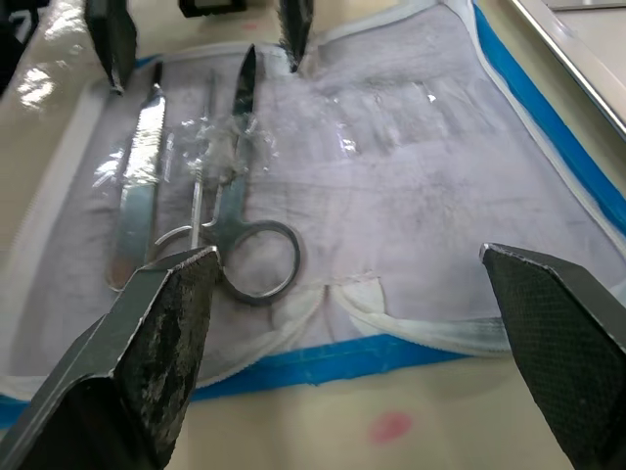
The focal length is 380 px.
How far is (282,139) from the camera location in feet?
0.436

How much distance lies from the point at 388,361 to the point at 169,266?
56 millimetres

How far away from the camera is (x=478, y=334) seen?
0.090 m

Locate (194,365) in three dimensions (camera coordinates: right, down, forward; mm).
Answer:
(-25, 28, 80)

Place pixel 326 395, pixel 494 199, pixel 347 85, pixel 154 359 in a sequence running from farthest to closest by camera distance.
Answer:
pixel 347 85 > pixel 494 199 > pixel 326 395 > pixel 154 359

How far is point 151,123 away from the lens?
143 mm

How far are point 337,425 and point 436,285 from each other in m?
0.042

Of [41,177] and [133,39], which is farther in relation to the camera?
[133,39]

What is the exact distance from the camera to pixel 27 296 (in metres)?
0.102

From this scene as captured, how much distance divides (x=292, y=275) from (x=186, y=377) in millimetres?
39

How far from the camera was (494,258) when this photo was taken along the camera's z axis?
10.1cm

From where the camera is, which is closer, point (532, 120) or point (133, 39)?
point (532, 120)

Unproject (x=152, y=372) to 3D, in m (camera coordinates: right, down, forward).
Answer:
(-0.026, 0.023, 0.062)

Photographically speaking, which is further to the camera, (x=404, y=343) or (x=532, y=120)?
(x=532, y=120)

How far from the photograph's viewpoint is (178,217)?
0.117 meters

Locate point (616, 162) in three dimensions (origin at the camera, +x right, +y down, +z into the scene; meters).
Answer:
(0.094, -0.021, 0.115)

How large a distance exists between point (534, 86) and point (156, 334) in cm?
15.0

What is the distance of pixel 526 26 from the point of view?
166 millimetres

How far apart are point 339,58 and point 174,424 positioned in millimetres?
144

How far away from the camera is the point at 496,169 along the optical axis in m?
0.118

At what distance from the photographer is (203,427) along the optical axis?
8.6cm

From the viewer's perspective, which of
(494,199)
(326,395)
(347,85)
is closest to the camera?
(326,395)

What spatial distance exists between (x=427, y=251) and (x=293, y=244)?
3.8 centimetres
